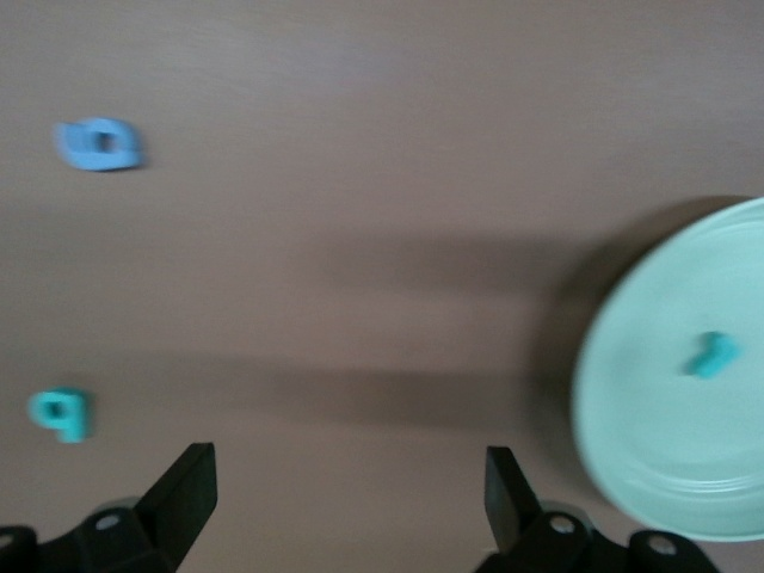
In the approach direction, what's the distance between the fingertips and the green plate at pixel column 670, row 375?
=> 0.09 m
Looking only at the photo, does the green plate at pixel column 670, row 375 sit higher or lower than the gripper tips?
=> higher
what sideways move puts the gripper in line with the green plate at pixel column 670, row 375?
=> 0.17 m to the right
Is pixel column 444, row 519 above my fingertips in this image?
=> no
